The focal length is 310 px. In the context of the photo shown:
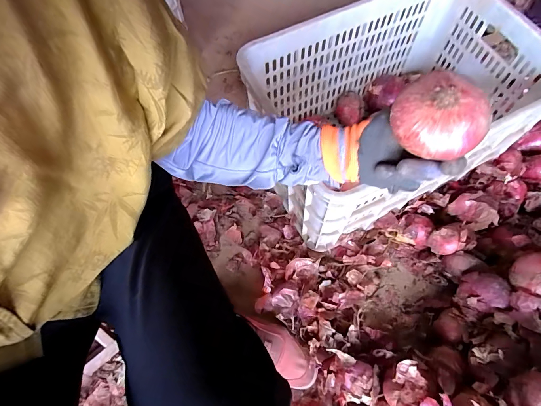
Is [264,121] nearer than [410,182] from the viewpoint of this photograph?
No

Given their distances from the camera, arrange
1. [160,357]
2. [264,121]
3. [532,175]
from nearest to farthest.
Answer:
[160,357] < [264,121] < [532,175]

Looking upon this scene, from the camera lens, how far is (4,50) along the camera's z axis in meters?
0.158

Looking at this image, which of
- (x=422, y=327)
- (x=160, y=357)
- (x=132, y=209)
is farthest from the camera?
(x=422, y=327)

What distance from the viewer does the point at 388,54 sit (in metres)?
0.785

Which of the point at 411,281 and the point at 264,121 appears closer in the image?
the point at 264,121

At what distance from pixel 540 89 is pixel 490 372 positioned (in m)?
0.535

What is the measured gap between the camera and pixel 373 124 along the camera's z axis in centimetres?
33.8

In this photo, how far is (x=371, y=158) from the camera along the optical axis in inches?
13.25

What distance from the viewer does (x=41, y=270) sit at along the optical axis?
0.269 metres

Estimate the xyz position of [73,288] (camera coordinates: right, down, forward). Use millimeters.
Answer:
(-193, 84, 308)

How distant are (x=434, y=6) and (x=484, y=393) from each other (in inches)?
30.07

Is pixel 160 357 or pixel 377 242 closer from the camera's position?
pixel 160 357

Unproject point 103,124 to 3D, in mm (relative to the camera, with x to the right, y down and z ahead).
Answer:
(-122, -58, 237)

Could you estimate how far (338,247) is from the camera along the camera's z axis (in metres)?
0.714

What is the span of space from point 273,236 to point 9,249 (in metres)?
0.546

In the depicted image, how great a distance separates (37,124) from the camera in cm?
19.1

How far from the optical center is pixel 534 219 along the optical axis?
676 mm

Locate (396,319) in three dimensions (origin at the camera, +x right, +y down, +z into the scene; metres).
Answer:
(0.266, 0.246, 0.644)

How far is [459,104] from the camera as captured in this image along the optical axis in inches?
10.94

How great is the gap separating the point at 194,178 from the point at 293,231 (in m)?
0.361

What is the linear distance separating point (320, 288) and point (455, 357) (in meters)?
0.274

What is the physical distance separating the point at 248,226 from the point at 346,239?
235 millimetres
